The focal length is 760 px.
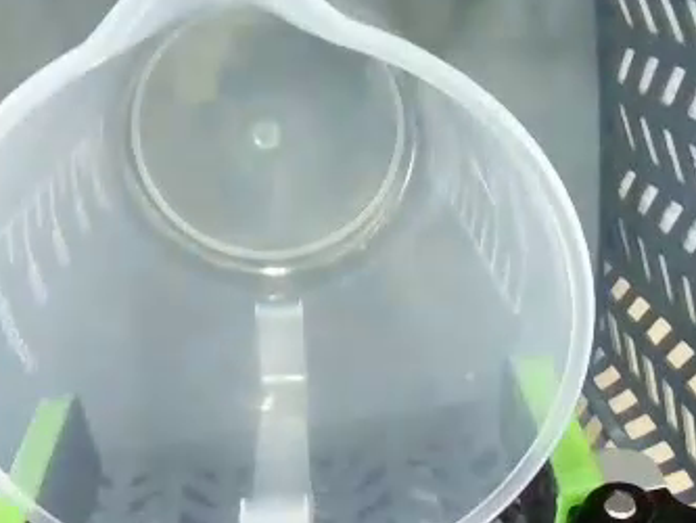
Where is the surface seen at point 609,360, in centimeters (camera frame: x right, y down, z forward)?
(8.3, 3.2, 23.1)

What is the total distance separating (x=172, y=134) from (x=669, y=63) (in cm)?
13.0

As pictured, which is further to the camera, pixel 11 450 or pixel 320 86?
pixel 320 86

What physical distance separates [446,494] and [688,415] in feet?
0.32

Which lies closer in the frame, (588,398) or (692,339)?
(692,339)

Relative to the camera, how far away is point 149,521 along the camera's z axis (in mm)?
116

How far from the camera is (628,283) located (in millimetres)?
212

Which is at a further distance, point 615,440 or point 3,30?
point 615,440

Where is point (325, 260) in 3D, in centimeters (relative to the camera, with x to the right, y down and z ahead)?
(-0.6, 0.0, 21.7)

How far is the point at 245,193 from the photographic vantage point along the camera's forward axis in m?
0.21

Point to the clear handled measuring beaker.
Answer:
(262, 193)

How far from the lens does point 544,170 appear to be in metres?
0.09

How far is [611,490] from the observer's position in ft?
0.33

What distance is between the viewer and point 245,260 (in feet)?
0.71

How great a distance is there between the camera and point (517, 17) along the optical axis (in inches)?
7.71

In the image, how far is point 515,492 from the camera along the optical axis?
0.363 ft

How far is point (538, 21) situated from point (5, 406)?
0.16m

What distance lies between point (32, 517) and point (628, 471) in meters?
0.09
